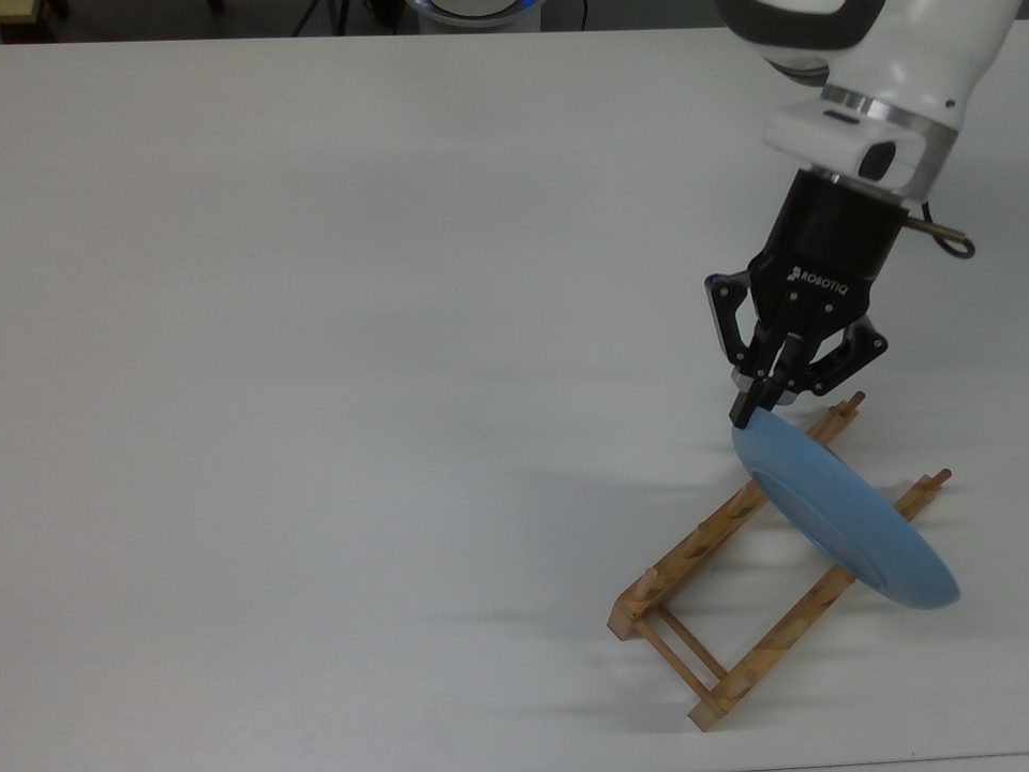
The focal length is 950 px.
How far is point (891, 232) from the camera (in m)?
0.598
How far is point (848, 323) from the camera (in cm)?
63.7
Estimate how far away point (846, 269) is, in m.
0.597
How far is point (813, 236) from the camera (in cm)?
59.6
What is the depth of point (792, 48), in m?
0.601
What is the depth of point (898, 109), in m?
0.561
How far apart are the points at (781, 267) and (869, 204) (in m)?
0.068
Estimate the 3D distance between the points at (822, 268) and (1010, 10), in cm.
18.1
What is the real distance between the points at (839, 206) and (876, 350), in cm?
10.9
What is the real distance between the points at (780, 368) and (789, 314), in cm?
4.9
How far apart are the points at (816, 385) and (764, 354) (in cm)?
4.3
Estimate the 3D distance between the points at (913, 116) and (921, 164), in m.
0.030
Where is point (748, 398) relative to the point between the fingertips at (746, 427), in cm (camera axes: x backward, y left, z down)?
1.6, 0.2, -2.0
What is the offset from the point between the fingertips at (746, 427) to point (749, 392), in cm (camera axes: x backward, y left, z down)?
1.6, 0.1, -2.4
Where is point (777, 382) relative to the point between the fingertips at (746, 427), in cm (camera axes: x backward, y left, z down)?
1.6, -1.8, -3.1
